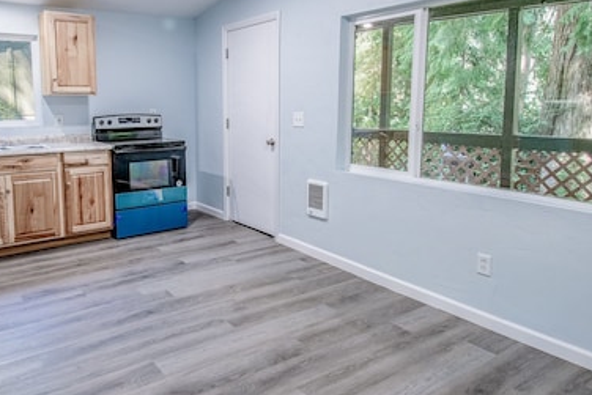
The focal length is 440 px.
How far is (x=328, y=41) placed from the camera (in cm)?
344

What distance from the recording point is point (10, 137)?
3.74 metres

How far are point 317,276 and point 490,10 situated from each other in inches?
83.1

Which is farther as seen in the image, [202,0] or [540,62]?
[202,0]

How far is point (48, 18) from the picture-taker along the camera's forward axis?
3.56 metres

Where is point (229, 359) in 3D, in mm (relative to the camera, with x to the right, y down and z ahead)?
(-364, 822, 2306)

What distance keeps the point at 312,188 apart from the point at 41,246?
2.47m

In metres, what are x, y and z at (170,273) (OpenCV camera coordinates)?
(-0.98, 0.57, 3.31)

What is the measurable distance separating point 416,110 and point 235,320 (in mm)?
1843

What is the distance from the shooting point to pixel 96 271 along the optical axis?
128 inches

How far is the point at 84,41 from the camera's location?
383 cm

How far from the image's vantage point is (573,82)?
261 cm

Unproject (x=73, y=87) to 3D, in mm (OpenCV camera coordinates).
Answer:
(-2155, -1063, 3826)

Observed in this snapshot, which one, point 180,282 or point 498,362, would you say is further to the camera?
point 180,282

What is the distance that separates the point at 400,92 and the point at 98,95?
300 cm

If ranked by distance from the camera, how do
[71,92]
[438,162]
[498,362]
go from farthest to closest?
[71,92], [438,162], [498,362]

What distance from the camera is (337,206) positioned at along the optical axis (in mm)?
3609

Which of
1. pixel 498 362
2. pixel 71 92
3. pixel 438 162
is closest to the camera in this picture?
pixel 498 362

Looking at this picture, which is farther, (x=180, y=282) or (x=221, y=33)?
(x=221, y=33)

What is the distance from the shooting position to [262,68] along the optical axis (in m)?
4.07

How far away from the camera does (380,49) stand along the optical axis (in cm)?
333

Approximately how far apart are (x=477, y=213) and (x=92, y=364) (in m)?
2.32

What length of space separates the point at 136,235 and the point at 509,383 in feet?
10.3
